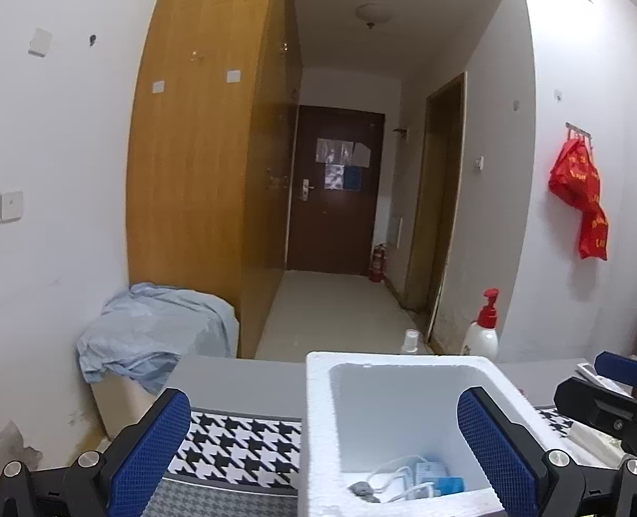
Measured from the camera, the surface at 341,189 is 3.84 meters away.
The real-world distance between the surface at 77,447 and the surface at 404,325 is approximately 2.47 meters.
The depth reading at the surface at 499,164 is 1.51 meters.
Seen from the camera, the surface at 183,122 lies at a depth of 1.25 meters.
